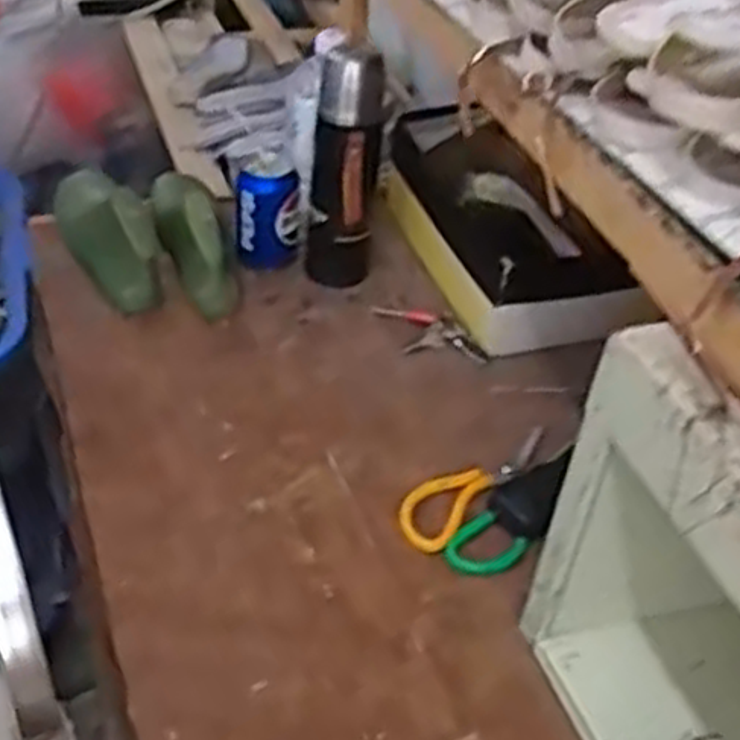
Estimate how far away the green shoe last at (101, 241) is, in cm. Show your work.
Edges: (65, 176), (159, 301)
Real size ≈ 16.5 cm
Size in the image = √((159 − 65)² + (301 − 176)²) = 156 px
Focal length ≈ 1060 px
Distance from the camera = focal length × real size / size in the image = 1060 × 16.5 / 156 = 112.1 cm
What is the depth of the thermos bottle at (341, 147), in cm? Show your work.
Edges: (357, 41), (333, 288)
Real size ≈ 25.1 cm
Size in the image = √((357 − 333)² + (288 − 41)²) = 248 px
Distance from the camera = focal length × real size / size in the image = 1060 × 25.1 / 248 = 107.3 cm
